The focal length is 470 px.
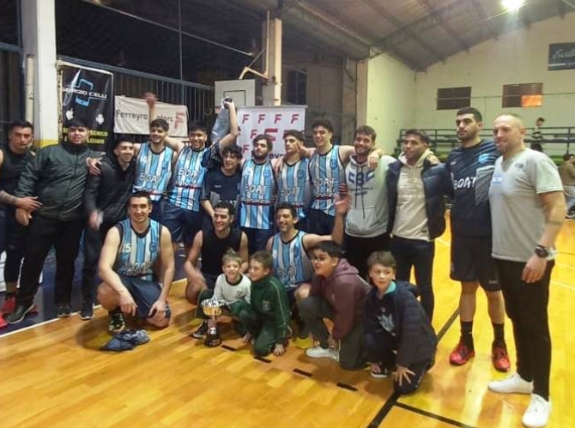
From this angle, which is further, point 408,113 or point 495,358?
point 408,113

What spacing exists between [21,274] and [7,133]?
3.70 feet

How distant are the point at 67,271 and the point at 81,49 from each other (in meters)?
7.00

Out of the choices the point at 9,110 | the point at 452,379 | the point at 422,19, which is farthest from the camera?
the point at 422,19

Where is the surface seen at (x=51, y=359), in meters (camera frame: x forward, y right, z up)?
(3.04, -1.55, -0.96)

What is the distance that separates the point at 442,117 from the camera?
674 inches

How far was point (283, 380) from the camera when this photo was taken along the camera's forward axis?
9.47 ft

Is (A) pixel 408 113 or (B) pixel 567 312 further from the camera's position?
(A) pixel 408 113

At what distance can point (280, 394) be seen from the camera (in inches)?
107

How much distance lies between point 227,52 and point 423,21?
17.7ft

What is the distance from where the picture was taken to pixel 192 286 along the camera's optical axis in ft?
13.1

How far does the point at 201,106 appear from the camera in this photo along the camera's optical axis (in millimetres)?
8465

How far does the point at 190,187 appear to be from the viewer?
4.26m

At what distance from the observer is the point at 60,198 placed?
358 cm

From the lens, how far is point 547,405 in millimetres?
2479

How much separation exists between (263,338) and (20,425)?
1.52 m

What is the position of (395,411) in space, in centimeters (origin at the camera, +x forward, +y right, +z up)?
(258, 58, -106)

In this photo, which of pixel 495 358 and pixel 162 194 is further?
pixel 162 194

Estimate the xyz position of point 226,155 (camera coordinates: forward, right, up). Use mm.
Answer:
(4083, -533, 514)

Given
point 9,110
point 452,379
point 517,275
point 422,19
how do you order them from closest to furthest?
point 517,275 → point 452,379 → point 9,110 → point 422,19

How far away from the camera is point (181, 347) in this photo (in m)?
3.31

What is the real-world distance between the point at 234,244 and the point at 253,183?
540 mm

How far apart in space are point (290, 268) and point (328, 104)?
431 inches
